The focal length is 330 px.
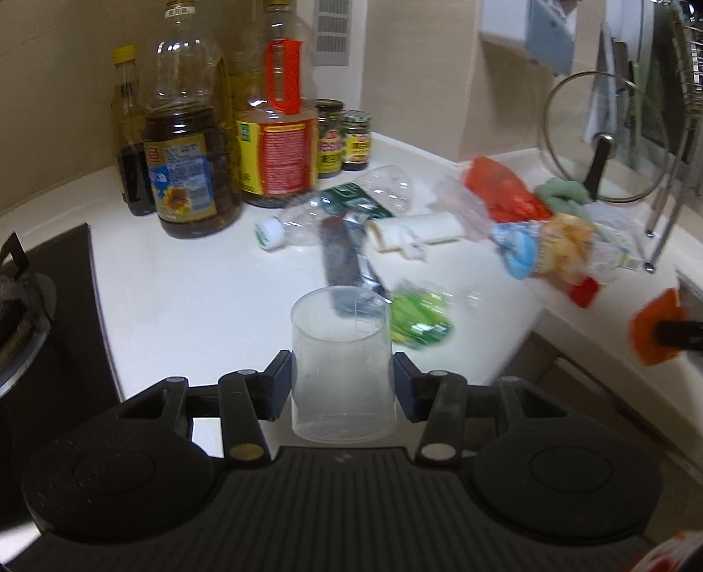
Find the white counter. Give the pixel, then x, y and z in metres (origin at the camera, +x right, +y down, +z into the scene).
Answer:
(185, 290), at (-0.158, 0.012, 0.301)

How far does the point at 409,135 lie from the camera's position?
20.19 inches

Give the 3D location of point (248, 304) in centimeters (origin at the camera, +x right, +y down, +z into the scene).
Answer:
(-8.7, 2.4, 29.3)

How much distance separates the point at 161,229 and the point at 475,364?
402 millimetres

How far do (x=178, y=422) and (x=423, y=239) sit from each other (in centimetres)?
32.8

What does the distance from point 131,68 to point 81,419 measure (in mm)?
405

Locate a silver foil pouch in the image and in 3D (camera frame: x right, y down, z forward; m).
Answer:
(347,264), at (0.004, -0.013, 0.295)

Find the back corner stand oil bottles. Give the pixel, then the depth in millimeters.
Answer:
(189, 176), 318 millimeters

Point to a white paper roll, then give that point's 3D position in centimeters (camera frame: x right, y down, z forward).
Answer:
(418, 229), at (8.4, -5.6, 36.2)

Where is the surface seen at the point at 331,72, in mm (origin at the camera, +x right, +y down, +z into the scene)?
(-20, -358, 492)

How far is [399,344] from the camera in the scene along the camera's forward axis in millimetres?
265

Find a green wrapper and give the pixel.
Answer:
[420, 321]

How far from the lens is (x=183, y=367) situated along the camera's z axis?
233 millimetres

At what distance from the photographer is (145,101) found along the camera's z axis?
10.91 inches

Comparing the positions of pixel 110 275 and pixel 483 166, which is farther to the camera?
pixel 483 166

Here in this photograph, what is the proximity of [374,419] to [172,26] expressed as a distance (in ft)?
1.301

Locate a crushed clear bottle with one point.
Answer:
(334, 211)

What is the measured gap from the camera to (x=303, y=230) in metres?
0.365

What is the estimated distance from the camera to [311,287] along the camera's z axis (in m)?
0.316

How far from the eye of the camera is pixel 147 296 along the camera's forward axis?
29.1 centimetres

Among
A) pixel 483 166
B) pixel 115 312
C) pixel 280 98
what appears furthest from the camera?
pixel 483 166

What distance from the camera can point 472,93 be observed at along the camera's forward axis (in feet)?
1.315

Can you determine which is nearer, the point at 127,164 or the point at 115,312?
the point at 115,312
